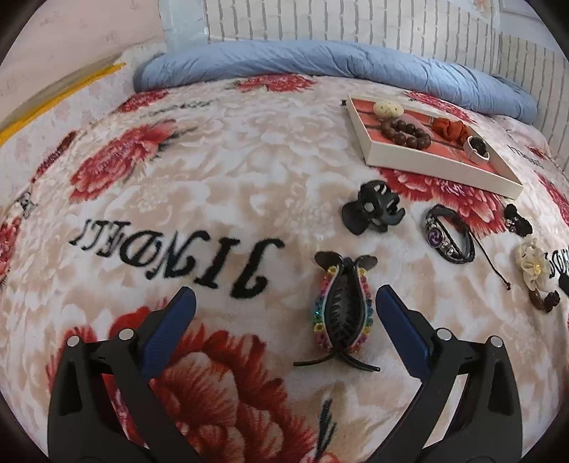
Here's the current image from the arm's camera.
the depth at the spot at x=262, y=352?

4.8 in.

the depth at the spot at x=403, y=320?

3.1 in.

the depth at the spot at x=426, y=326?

2.7 in.

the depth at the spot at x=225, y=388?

4.0 in.

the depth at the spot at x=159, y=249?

7.0 in.

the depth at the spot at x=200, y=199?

8.6 in.

